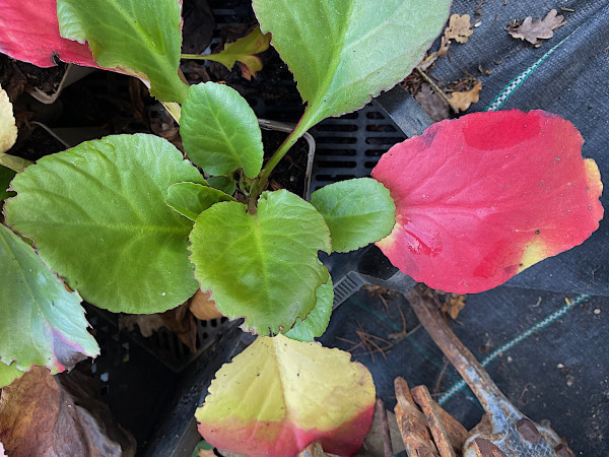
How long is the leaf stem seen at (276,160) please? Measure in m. ~0.079 meters
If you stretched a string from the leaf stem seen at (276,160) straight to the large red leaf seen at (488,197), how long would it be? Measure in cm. ~14.3 centimeters
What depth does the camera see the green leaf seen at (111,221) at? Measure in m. ~0.449 meters
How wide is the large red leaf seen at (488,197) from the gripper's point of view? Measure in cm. ~10.8 centimeters
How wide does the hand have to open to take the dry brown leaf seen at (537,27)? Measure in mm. ~23 millimeters
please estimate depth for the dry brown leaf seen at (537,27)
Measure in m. ~0.614 meters
